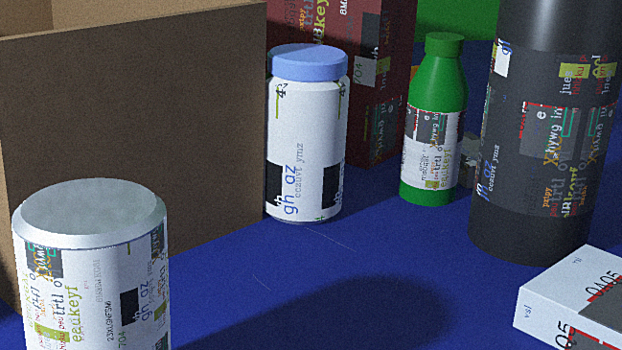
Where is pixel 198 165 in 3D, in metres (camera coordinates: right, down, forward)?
(-0.078, -0.007, 0.530)

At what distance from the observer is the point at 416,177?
2.062 ft

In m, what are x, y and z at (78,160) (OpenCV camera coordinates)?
(-0.141, -0.009, 0.456)

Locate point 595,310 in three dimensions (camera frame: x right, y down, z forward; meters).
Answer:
(0.165, 0.078, 0.445)

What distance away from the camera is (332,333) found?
0.46 metres

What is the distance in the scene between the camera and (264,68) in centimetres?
54.7

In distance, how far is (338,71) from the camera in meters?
0.55

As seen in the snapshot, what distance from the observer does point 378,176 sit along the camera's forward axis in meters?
0.69

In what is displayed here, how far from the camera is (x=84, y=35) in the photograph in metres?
0.43

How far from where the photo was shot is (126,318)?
32.5 cm

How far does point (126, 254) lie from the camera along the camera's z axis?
314 mm

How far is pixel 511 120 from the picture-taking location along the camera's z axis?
52.1 cm
